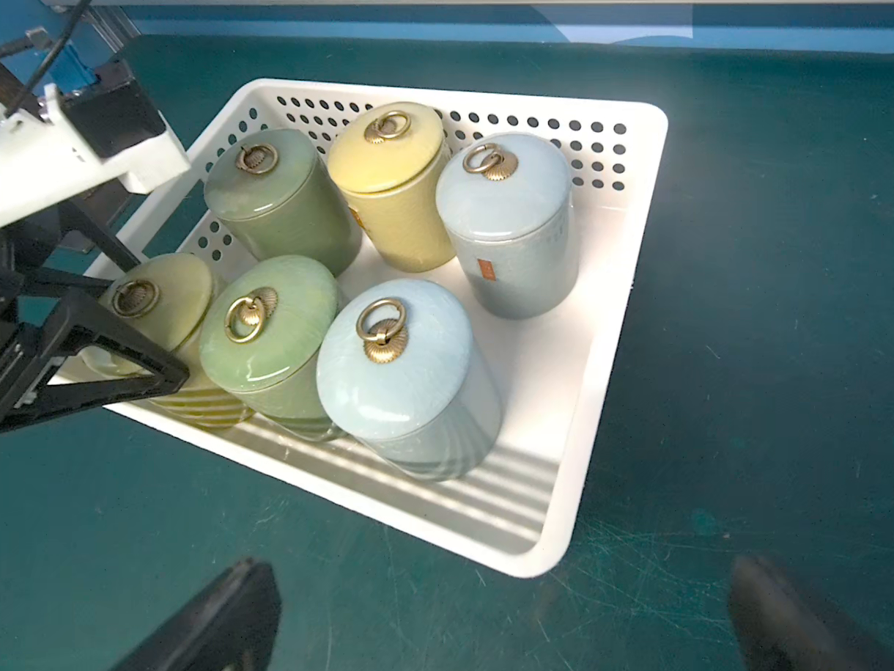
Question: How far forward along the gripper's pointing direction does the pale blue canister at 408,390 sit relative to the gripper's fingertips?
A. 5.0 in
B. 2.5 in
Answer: A

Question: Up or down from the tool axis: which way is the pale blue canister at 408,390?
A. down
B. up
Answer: A

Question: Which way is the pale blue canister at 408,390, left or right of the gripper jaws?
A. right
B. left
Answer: B

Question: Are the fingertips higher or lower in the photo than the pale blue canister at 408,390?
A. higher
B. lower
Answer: B

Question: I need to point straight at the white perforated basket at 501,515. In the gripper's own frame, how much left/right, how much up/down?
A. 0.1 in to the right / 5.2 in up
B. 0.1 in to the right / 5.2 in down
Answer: B

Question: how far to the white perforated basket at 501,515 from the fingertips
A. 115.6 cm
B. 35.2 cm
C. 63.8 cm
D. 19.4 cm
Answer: D

